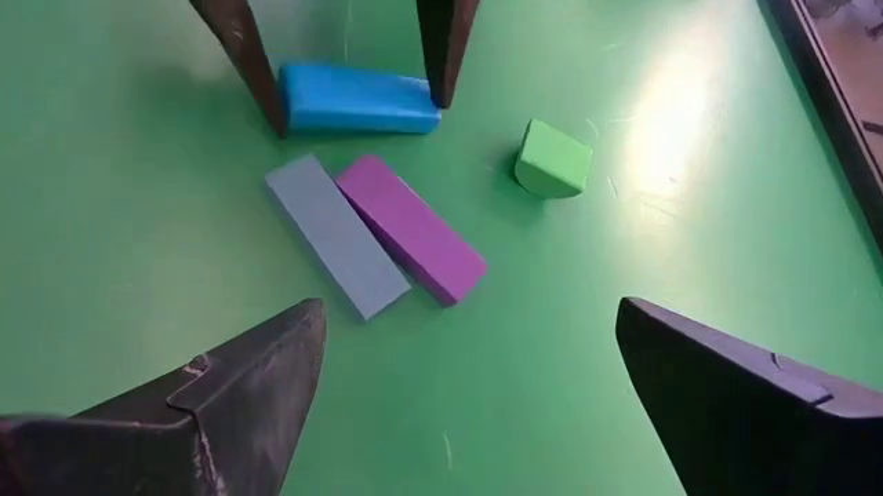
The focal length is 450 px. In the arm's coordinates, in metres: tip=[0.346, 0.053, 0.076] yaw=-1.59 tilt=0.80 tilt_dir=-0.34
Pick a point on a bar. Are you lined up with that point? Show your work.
Bar: at (356, 101)
Spot straight below the gripper: (399, 369)
Gap right in the picture ≈ -0.029 m
Gap up in the picture ≈ 0.119 m
Picture right, in the arm's axes = (cos(yaw), sin(yaw)) = (cos(-1.59), sin(-1.59)) = (-0.019, -1.000)
Picture up, in the arm's axes = (-sin(yaw), cos(yaw)) = (1.000, -0.019)
Move = gap right · picture right + gap up · picture up = -0.029 · (-0.019, -1.000) + 0.119 · (1.000, -0.019) = (0.120, 0.027) m
Target = tip + move = (0.346, 0.053) + (0.120, 0.027) = (0.466, 0.080) m
Distance to move = √(0.120² + 0.027²) = 0.123 m
Lined up (within 0.02 m)? 0.123 ≥ 0.02, so no
